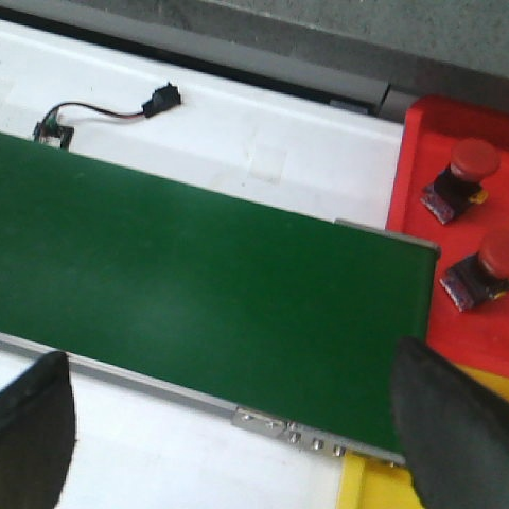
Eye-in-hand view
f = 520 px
end effector to the yellow tray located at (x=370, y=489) axial	184 mm.
the yellow tray left-right relation to gripper	Right.
fingertip distance (the green belt)	257 mm.
forward distance from the gripper tips along the gripper's pointing direction to the small wired connector	422 mm.
required vertical fingertip shift to the yellow tray, wrist frame	Down: 220 mm.
left/right shift for the small wired connector	Left: 69 mm.
gripper line to the small wired connector, vertical (wrist cam)	Up: 23 mm.
